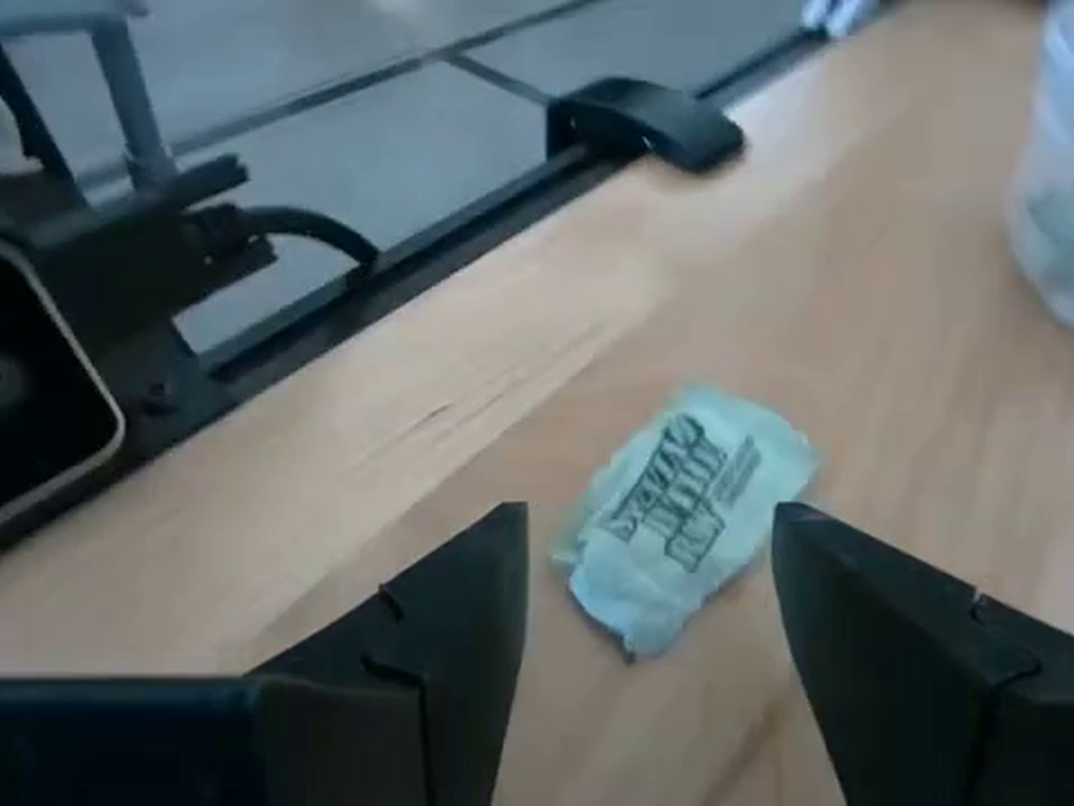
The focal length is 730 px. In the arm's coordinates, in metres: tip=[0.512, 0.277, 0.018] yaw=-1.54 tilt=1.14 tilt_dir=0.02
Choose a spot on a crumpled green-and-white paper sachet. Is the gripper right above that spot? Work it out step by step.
Crumpled green-and-white paper sachet: at (681, 516)
Going straight down, the gripper lands at: (642, 577)
Error right in the picture ≈ 0.007 m
Error up in the picture ≈ 0.013 m
Picture right, in the arm's axes = (cos(yaw), sin(yaw)) = (cos(-1.54), sin(-1.54)) = (0.031, -1.000)
Picture up, in the arm's axes = (-sin(yaw), cos(yaw)) = (1.000, 0.031)
Move = error right × picture right + error up × picture up = 0.007 × (0.031, -1.000) + 0.013 × (1.000, 0.031) = (0.013, -0.007) m
Target = tip + move = (0.512, 0.277) + (0.013, -0.007) = (0.525, 0.270) m
Distance to move = √(0.013² + (-0.007)²) = 0.015 m
Lined up (within 0.02 m)? 0.015 < 0.02, so yes
